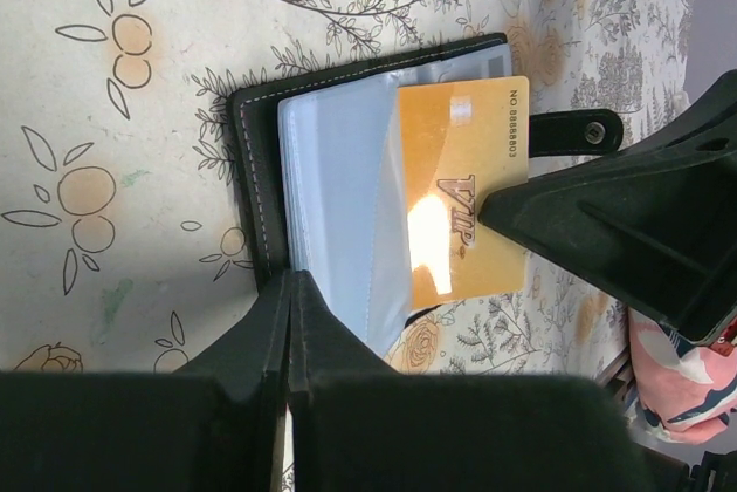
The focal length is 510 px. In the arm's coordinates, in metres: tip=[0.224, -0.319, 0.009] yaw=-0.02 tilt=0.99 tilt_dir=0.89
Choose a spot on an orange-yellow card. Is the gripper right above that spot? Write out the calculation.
Orange-yellow card: pixel (463, 117)
Where the gripper would land: (278, 275)
Gap right in the picture ≈ 0.072 m
Gap up in the picture ≈ 0.049 m
Picture right, in the arm's axes = (cos(yaw), sin(yaw)) = (cos(-0.02), sin(-0.02)) = (1.000, -0.020)
Picture up, in the arm's axes = (-sin(yaw), cos(yaw)) = (0.020, 1.000)
Move = gap right × picture right + gap up × picture up = 0.072 × (1.000, -0.020) + 0.049 × (0.020, 1.000) = (0.073, 0.048) m
Target = tip + move = (0.224, -0.319) + (0.073, 0.048) = (0.297, -0.271) m
Distance to move = √(0.073² + 0.048²) = 0.087 m
Lined up (within 0.02 m)? 0.087 ≥ 0.02, so no
